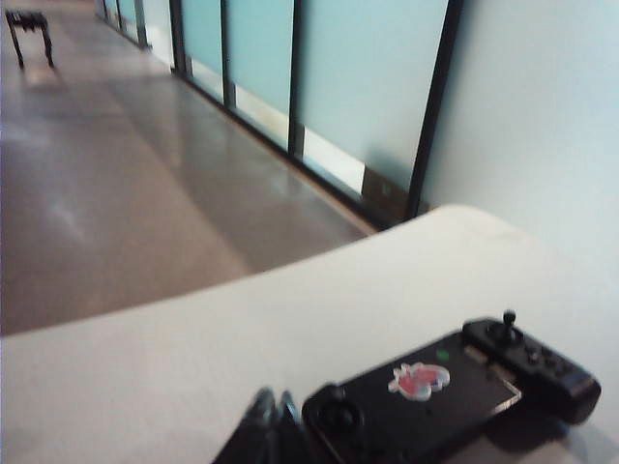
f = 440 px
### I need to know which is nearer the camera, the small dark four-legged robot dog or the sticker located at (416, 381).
the sticker

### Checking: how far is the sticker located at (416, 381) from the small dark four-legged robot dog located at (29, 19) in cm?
360.6 cm

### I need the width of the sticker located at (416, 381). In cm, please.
3.7 cm

